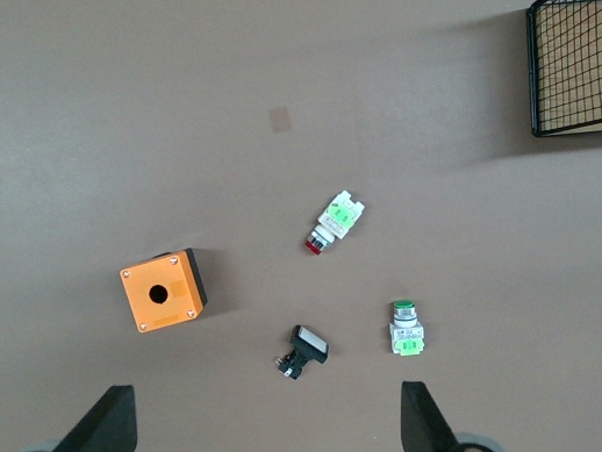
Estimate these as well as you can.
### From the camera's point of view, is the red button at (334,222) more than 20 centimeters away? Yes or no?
Yes.

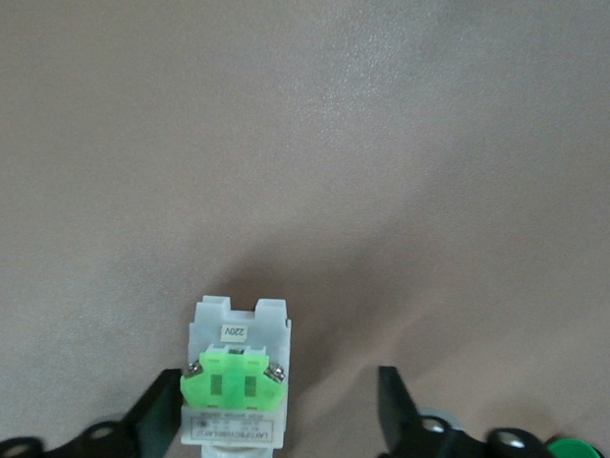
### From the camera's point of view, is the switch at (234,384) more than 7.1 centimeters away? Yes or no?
Yes.

